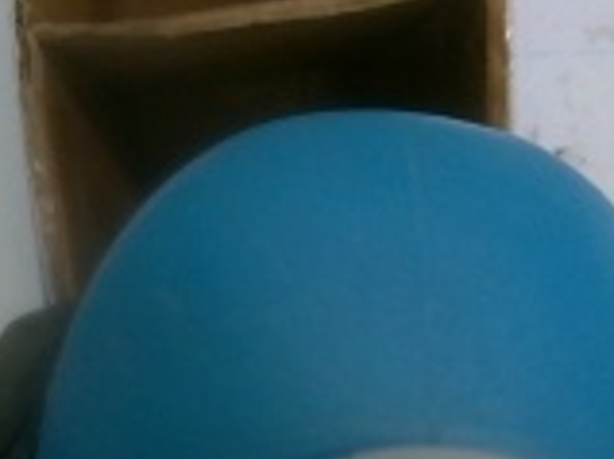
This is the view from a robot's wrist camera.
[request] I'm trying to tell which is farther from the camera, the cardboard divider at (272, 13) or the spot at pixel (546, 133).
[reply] the spot at pixel (546, 133)
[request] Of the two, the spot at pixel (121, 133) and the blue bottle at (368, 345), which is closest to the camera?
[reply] the blue bottle at (368, 345)
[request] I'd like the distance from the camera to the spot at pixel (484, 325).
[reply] 7.3 centimetres
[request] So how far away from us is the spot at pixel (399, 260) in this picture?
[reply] 7.5 centimetres
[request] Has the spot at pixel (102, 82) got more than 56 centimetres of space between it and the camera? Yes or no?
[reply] no
